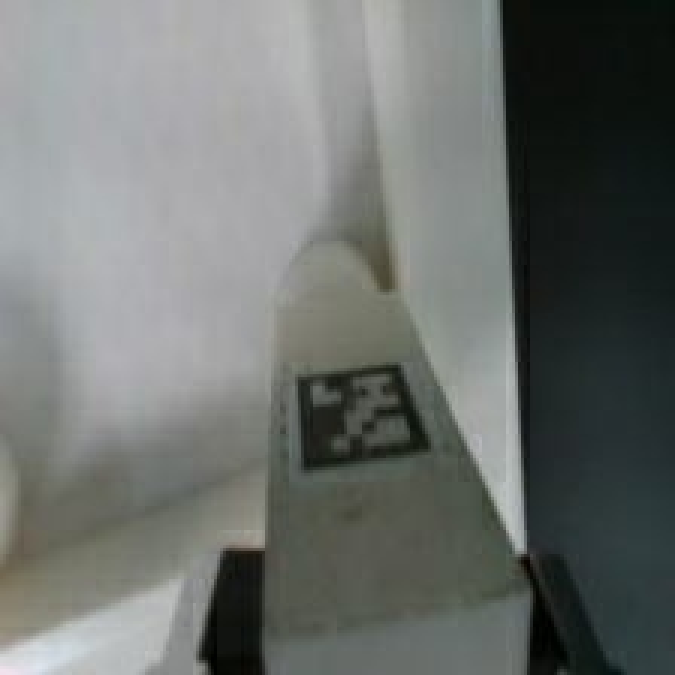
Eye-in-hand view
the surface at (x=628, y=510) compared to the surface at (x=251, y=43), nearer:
surface at (x=251, y=43)
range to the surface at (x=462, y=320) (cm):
11.8
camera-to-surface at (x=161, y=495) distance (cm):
15.2
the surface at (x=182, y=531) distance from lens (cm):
14.0
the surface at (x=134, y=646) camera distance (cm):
13.3
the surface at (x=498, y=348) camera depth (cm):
12.0
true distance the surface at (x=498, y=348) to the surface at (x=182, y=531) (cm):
9.4
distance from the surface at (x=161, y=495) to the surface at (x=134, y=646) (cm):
2.8
